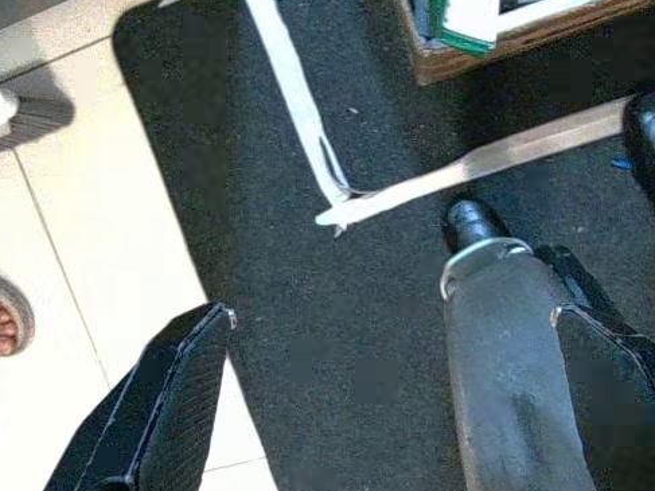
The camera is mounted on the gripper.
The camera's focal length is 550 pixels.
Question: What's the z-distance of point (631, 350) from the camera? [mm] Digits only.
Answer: 81

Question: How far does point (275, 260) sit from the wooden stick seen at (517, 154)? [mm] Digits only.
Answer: 297

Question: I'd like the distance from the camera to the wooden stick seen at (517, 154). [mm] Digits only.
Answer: 583

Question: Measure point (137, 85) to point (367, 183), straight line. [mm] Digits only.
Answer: 291

